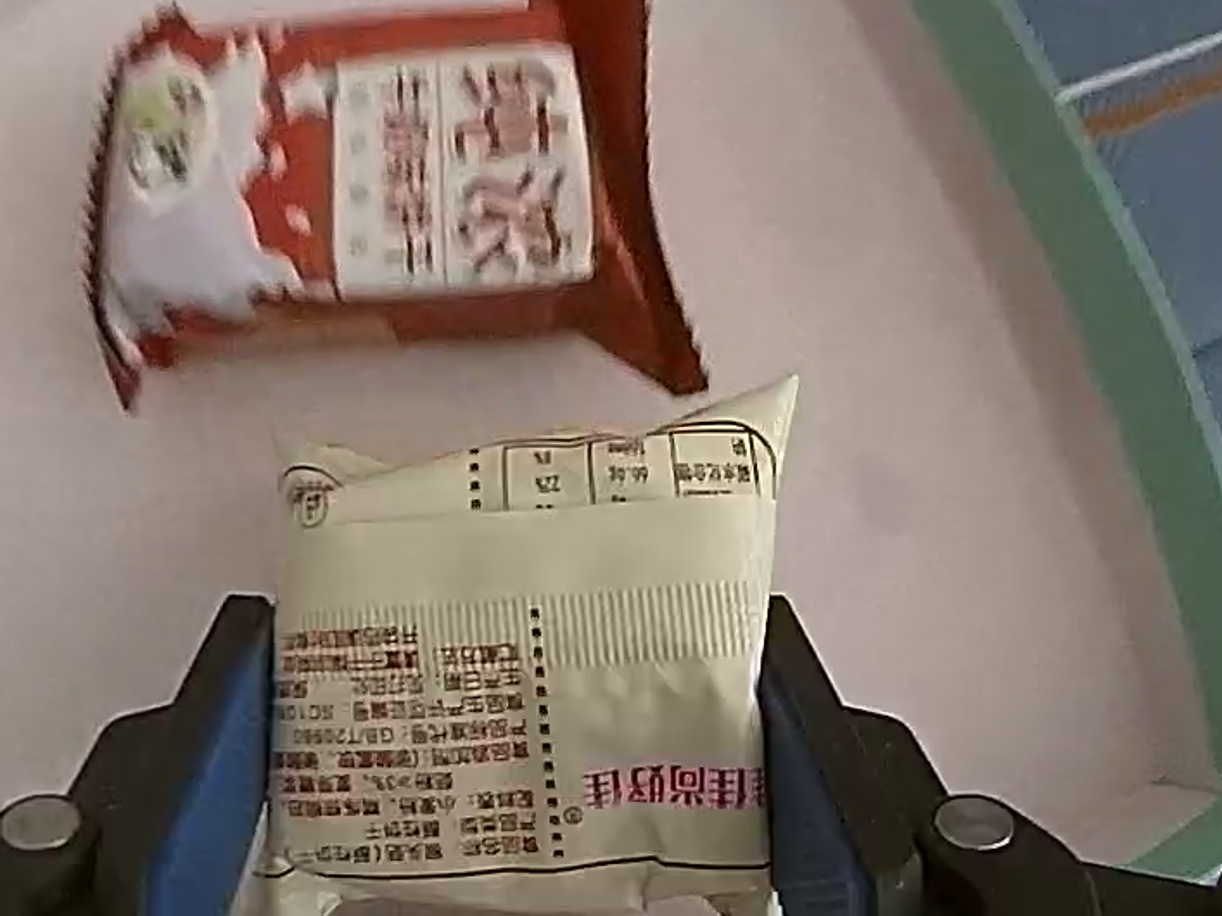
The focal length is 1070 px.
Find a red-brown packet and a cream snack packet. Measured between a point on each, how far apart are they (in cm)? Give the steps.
Red-brown packet: at (388, 196), depth ≈ 13.0 cm
Cream snack packet: at (524, 662), depth ≈ 10.2 cm
Offset across the image ≈ 5.2 cm
Depth offset = 13.0 - 10.2 = 2.8 cm
Distance = √(offset across the image² + depth offset²) = √(5.2² + 2.8²) = 5.9 cm
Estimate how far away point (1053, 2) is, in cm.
16.0
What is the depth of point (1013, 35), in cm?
12.8
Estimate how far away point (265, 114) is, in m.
0.134
